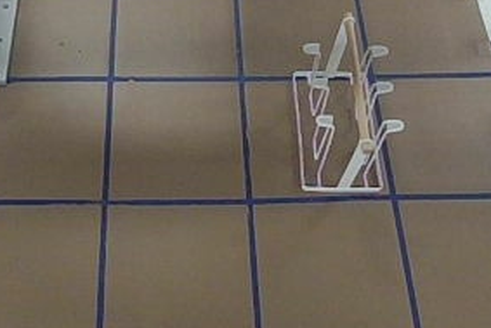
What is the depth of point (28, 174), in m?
1.089
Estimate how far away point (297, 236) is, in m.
1.032
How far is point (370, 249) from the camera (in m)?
1.021
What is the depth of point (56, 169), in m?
1.092
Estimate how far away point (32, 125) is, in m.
1.137
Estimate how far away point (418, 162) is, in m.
1.091
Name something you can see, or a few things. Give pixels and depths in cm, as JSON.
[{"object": "white wire cup rack", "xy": [340, 143], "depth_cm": 111.5}]
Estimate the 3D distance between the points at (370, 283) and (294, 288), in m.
0.120
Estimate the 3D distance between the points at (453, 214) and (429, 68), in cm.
28.4
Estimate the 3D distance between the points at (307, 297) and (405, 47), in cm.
52.1
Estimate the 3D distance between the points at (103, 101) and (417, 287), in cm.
60.4
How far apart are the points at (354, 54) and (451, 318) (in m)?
0.424
